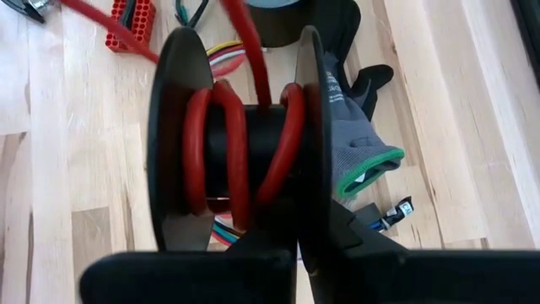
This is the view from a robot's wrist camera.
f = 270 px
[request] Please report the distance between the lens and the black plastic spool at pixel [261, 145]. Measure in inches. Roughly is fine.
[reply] 4 inches
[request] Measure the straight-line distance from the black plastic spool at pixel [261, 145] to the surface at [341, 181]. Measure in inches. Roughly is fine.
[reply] 5 inches
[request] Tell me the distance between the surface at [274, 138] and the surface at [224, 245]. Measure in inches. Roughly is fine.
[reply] 9 inches
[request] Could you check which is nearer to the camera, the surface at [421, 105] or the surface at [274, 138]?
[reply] The surface at [274, 138]
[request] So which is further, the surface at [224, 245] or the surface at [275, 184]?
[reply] The surface at [224, 245]
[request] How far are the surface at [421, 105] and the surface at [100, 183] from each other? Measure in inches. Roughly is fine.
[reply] 15 inches
